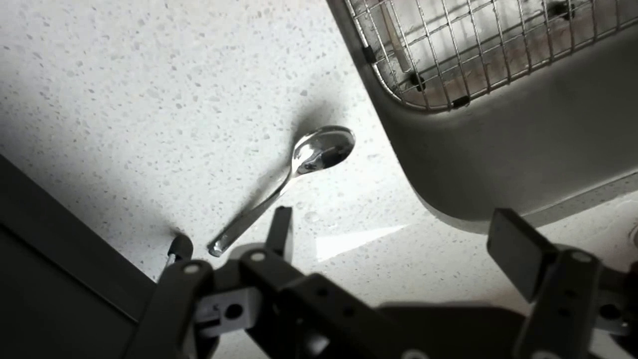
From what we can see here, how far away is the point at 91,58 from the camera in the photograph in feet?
0.700

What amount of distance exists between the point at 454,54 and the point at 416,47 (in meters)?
0.052

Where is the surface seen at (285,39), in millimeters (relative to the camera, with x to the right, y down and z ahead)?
(-22, -83, 216)

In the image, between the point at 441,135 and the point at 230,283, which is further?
the point at 441,135

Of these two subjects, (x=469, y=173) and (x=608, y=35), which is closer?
(x=469, y=173)

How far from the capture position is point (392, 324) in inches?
3.04

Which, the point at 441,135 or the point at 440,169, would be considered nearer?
the point at 440,169

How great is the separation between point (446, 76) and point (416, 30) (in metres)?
0.073

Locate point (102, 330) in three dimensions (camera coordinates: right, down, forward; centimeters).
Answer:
(-11.4, 7.8, 19.1)

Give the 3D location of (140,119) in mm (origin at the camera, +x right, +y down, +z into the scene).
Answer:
(-117, -39, 237)

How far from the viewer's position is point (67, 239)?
0.193m

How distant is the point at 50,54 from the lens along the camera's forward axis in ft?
0.691

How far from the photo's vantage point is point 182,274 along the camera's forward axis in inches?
4.06

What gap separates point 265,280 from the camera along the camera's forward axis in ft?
0.337

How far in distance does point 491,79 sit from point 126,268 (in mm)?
458

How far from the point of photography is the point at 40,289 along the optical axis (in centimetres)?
17.2

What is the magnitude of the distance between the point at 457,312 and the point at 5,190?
205 mm

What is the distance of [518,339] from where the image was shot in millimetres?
75

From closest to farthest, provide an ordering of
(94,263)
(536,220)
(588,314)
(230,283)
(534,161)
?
(588,314) < (230,283) < (94,263) < (536,220) < (534,161)

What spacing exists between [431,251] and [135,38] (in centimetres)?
27.6

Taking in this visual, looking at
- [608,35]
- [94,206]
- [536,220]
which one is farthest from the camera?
[608,35]

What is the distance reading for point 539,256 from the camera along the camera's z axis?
0.125 meters

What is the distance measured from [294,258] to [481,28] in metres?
0.355
